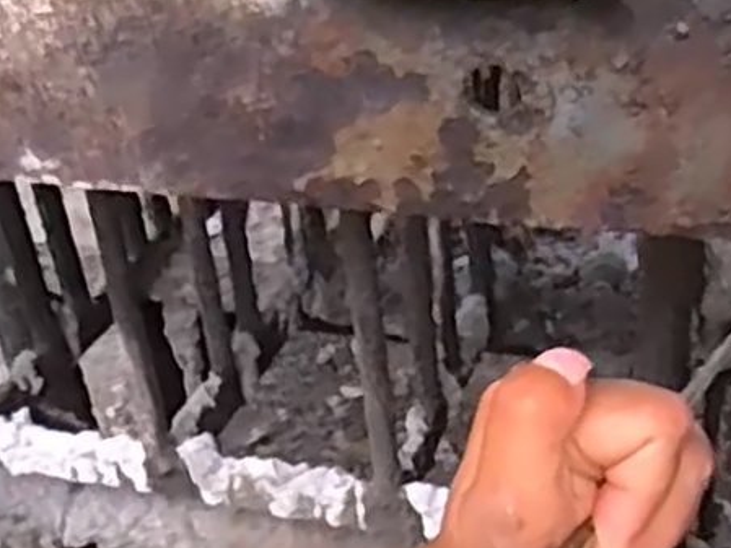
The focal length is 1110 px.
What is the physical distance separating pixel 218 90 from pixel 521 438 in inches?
4.31

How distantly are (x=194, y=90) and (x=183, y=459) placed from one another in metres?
0.297

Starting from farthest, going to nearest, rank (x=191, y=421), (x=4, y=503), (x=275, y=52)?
(x=4, y=503)
(x=191, y=421)
(x=275, y=52)

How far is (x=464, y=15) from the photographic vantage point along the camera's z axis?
0.229m

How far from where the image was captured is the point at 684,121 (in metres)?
0.226

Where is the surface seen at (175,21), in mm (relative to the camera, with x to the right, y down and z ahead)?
(-44, -58, 255)

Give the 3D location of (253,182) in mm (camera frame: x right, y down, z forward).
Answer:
(-27, -22, 271)

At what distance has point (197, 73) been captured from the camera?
260mm

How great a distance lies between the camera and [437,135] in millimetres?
247

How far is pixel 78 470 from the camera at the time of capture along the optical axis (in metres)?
0.557

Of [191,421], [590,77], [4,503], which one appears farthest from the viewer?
[4,503]

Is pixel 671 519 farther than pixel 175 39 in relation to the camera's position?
Yes

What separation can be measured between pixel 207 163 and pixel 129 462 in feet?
0.991

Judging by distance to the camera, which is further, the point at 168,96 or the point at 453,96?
the point at 168,96

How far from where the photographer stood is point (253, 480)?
52.0 centimetres

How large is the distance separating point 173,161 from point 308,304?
1.275 ft

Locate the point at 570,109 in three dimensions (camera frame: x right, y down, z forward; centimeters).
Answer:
(4.3, -3.5, 23.3)

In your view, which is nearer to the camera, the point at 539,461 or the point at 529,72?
the point at 529,72

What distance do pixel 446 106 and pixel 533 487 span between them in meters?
0.094

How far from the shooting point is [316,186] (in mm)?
266

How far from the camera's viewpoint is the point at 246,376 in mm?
598

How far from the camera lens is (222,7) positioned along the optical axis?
0.249 meters

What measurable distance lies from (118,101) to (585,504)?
0.155 meters
